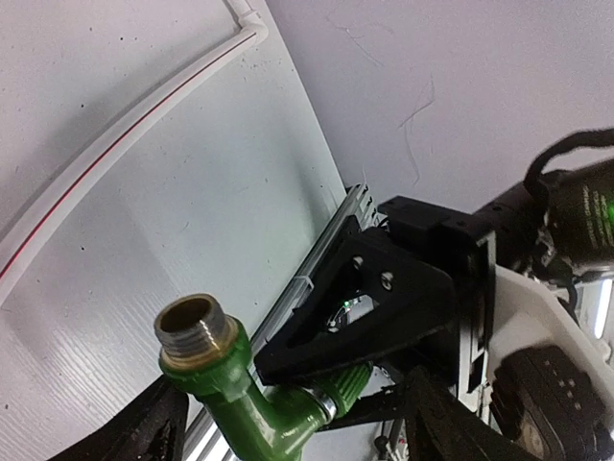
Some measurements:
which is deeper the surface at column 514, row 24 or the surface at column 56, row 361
The surface at column 514, row 24 is the farther one.
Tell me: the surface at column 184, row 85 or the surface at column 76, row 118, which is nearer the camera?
The surface at column 76, row 118 is closer.
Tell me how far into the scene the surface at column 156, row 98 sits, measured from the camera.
It's about 11.5 inches away.
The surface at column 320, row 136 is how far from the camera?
Estimated at 23.6 inches.
